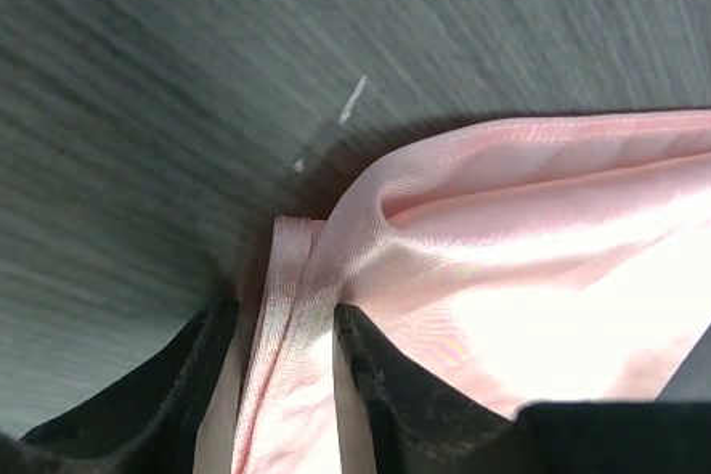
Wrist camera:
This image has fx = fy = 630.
How far across, left or right, is the cloth seen at (543, 257) from the jaws, in cm?
=> right by 7.7
How far does the cloth seen at (543, 257) lie from the point of view of this shot, in cm? Leave out the unit.
=> 18.8
